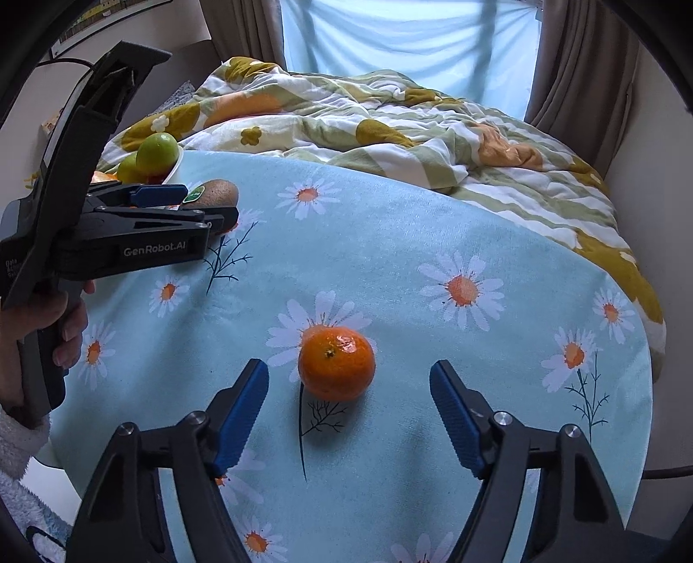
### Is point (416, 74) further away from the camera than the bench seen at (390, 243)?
Yep.

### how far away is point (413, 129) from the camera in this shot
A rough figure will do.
About 0.63 meters.

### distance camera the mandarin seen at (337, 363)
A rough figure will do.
About 0.11 meters.

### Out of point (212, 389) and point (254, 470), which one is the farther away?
Point (212, 389).

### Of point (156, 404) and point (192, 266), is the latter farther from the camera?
Yep.

